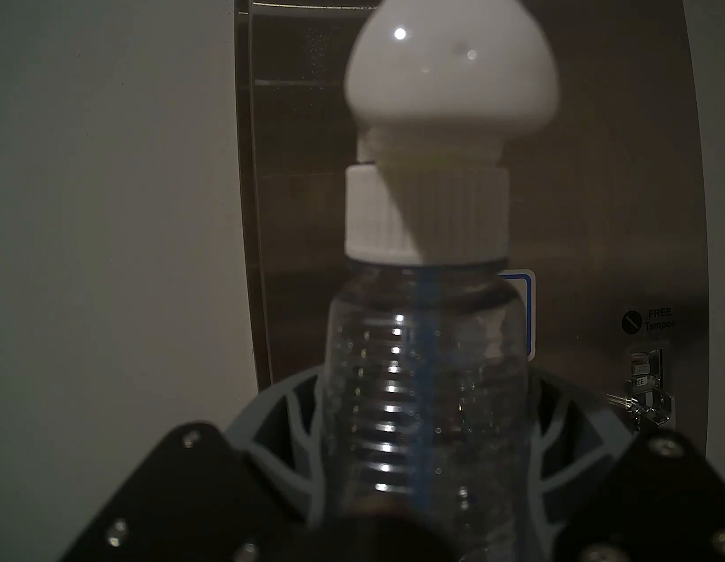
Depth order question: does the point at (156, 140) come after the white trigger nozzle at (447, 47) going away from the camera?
Yep.
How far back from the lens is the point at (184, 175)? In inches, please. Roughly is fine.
10 in.
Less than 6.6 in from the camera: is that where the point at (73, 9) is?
Nope.
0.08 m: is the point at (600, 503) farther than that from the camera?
Nope.
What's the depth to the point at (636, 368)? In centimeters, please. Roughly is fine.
27 cm.
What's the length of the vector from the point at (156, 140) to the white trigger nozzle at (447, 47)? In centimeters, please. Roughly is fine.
24 cm.
